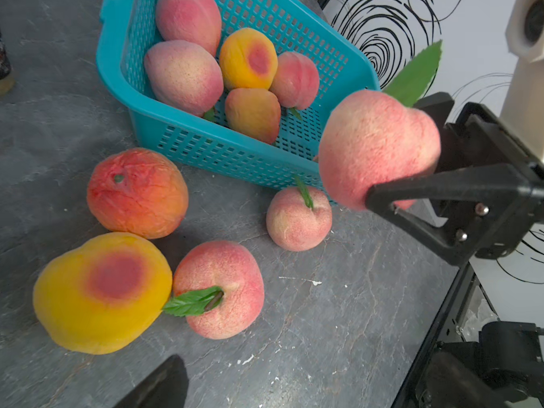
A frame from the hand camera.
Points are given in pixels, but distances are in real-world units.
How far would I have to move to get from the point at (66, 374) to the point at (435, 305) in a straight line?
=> The straight-line distance between the point at (66, 374) and the point at (435, 305) is 21.2 inches.
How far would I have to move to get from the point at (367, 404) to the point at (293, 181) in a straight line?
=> The straight-line distance between the point at (367, 404) and the point at (293, 181) is 11.1 inches.
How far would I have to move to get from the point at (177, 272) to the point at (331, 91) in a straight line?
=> The straight-line distance between the point at (177, 272) and the point at (331, 91) is 15.6 inches.
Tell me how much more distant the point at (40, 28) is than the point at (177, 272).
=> How much farther the point at (40, 28) is than the point at (177, 272) from the camera: 2.7 inches.
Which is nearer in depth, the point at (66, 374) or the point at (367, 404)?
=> Out of the point at (66, 374) and the point at (367, 404), closest to the camera is the point at (66, 374).
